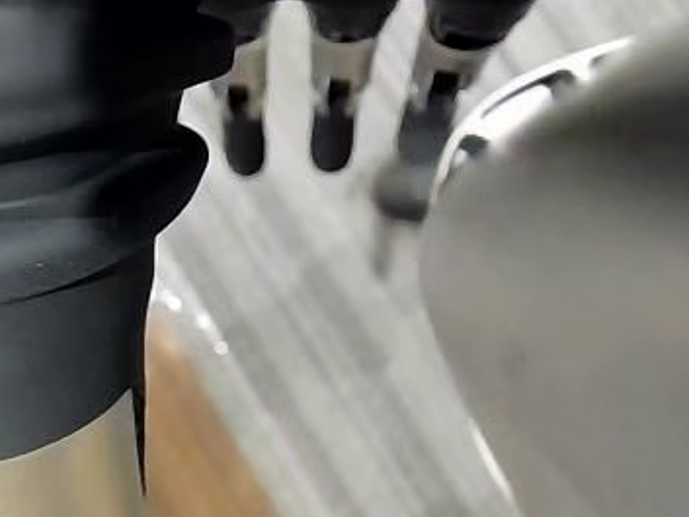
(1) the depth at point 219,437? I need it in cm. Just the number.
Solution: 61.5
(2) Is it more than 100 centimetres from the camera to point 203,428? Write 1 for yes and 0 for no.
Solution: 0
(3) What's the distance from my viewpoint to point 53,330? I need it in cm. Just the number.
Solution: 6.1
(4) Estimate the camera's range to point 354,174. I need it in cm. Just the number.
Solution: 58.0
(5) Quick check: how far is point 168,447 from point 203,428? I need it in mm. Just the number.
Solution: 66
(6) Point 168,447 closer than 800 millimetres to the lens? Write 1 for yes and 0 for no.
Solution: 1
